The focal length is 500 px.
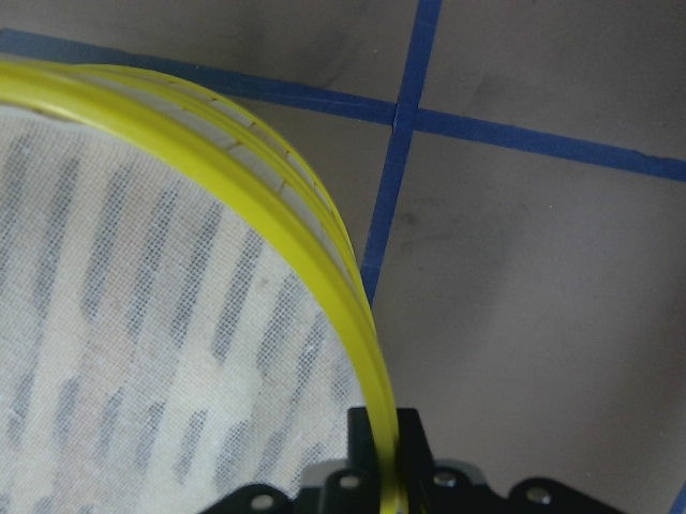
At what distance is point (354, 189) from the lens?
0.236 meters

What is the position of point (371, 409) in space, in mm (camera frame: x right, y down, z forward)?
(6, 41, 131)

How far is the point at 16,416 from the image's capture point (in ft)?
0.538

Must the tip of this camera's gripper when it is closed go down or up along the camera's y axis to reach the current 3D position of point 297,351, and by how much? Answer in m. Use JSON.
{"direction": "up", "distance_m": 0.029}

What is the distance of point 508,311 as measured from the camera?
0.264m

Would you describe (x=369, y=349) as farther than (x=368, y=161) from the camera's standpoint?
No

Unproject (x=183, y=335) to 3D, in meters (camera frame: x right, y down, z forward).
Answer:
(-0.053, 0.026, 0.158)

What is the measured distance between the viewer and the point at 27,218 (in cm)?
14.2

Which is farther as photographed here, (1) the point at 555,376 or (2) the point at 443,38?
(1) the point at 555,376

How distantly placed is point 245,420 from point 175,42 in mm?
156

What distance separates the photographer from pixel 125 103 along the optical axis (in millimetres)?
110

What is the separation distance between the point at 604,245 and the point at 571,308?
3.8 cm

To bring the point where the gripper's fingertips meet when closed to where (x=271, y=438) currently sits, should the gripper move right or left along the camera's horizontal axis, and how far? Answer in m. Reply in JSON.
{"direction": "left", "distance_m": 0.038}

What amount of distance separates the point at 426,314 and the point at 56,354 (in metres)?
0.169

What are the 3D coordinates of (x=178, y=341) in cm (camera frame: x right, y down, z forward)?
(-5.5, 2.8, 15.9)

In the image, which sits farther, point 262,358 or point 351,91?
point 351,91

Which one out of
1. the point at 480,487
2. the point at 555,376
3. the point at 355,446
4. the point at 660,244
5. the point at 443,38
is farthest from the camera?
the point at 555,376

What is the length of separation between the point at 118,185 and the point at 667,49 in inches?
9.34

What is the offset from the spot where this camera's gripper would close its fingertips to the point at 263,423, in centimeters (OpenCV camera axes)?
(-4.0, -0.2, 0.9)

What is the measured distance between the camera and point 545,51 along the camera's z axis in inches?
8.67

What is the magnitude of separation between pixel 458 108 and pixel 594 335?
148 mm

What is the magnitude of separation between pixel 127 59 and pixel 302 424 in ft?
0.542

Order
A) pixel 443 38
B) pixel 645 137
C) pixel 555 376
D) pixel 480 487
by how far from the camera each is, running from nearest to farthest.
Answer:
pixel 480 487 → pixel 443 38 → pixel 645 137 → pixel 555 376

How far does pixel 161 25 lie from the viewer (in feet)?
0.676

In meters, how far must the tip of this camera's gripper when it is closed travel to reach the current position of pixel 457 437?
0.149

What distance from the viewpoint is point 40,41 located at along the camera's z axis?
205 mm

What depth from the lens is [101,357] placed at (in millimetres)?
160
